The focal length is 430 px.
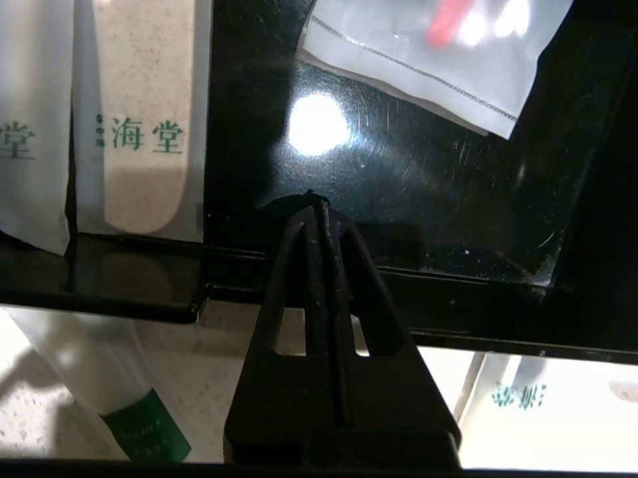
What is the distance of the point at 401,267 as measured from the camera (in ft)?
0.502

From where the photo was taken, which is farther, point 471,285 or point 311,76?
point 471,285

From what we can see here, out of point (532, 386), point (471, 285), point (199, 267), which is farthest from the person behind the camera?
point (532, 386)

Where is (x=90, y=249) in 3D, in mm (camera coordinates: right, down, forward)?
(-71, 3, 128)

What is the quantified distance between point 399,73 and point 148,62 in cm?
7.6

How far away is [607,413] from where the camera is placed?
0.191 m

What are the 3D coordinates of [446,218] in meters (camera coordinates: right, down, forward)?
(0.043, -0.007, 0.152)

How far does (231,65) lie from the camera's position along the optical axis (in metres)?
0.129

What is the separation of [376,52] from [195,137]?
6.0 cm

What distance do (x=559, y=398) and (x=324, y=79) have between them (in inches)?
6.28

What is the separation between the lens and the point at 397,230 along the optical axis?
0.494ft

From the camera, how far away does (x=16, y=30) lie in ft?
0.358

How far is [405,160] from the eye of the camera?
5.67 inches

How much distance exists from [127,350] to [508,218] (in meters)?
0.138

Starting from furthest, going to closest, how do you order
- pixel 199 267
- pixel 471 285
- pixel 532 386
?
pixel 532 386
pixel 471 285
pixel 199 267

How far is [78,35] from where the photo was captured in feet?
0.396

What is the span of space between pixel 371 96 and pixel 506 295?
79mm

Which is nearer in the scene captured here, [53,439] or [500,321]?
[500,321]

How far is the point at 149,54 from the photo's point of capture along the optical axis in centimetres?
12.6

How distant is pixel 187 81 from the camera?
5.07 inches

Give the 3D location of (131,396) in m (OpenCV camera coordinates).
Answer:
(-0.064, 0.053, 0.140)

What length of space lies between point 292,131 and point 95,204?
0.225 ft

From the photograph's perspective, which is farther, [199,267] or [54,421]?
[54,421]
